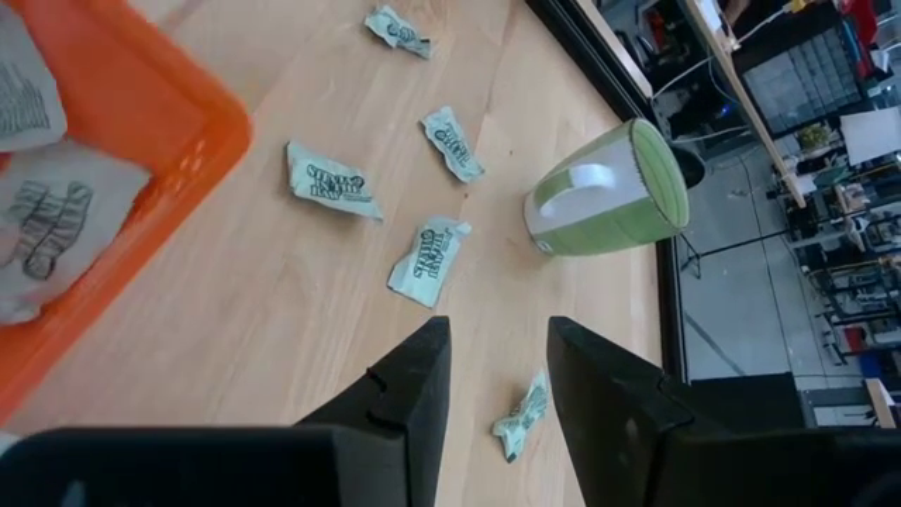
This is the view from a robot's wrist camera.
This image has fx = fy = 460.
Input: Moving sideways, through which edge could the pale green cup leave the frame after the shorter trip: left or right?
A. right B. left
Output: A.
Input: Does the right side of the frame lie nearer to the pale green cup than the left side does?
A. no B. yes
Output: B.
